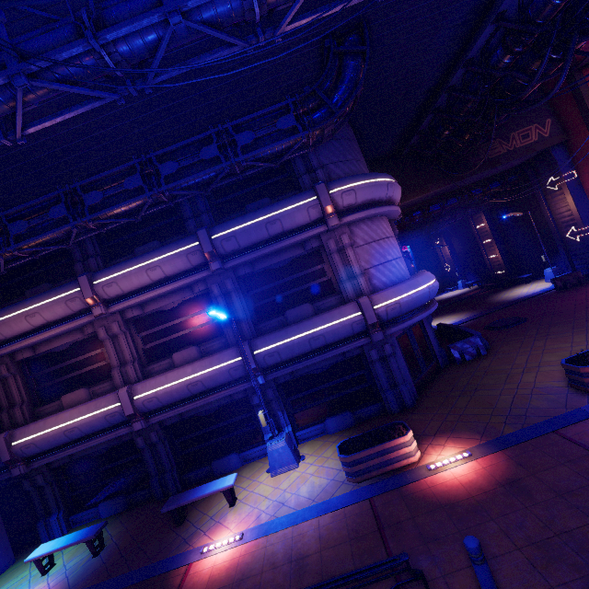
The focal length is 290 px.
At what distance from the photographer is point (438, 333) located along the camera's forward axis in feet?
63.7

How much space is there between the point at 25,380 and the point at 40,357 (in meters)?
1.09

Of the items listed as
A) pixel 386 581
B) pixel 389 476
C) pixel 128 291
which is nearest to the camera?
pixel 386 581

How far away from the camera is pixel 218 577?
695 centimetres

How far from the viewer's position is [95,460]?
41.0 ft

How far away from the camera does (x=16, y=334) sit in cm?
1175

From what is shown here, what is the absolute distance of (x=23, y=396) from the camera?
12320mm

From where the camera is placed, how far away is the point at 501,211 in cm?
2741

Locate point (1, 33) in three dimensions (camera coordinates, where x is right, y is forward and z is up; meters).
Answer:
(-4.34, 4.36, 3.86)

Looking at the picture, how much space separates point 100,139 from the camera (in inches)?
380

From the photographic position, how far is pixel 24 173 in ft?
32.3

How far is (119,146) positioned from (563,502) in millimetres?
15219

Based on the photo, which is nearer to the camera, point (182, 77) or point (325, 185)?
point (182, 77)

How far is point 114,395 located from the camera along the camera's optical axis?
11.4 metres

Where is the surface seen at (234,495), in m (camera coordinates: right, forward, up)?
(-2.00, 9.77, -6.67)

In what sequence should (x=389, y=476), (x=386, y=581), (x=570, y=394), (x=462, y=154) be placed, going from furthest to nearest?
(x=462, y=154)
(x=570, y=394)
(x=389, y=476)
(x=386, y=581)

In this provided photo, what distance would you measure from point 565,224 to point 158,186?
26.7m

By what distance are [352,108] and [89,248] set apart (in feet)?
37.9

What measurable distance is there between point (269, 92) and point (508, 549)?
13.5 meters

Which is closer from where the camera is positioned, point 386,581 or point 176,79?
point 386,581

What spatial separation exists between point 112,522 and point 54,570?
193 cm

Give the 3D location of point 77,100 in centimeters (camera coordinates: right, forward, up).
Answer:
(-593, 805, 530)

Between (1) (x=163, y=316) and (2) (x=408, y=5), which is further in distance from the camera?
(1) (x=163, y=316)
